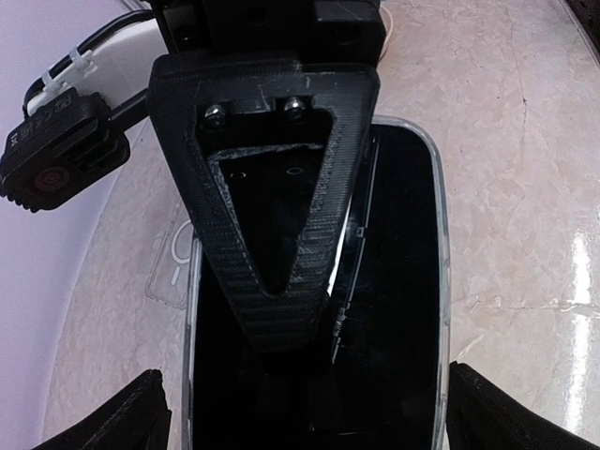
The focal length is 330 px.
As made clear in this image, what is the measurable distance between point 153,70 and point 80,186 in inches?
2.51

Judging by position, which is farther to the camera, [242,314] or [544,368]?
[544,368]

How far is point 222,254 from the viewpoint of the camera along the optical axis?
7.8cm

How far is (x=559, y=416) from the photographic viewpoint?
5.35 inches

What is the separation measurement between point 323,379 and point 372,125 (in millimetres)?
78

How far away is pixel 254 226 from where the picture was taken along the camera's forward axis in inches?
3.22

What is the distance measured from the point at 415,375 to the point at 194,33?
0.114 meters

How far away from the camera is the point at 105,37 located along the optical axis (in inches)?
3.52

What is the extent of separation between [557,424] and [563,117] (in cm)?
23.9

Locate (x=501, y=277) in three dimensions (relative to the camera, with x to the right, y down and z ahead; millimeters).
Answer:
(135, 35, 195)

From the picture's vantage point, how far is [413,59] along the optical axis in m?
0.321

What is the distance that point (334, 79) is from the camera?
81 mm

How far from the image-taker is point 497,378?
0.168 metres

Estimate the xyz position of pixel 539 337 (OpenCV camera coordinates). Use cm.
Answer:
(15.2, 7.2, 16.5)

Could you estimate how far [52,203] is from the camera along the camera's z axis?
111 millimetres

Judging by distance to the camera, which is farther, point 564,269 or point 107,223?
point 107,223

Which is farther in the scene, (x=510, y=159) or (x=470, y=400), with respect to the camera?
(x=510, y=159)
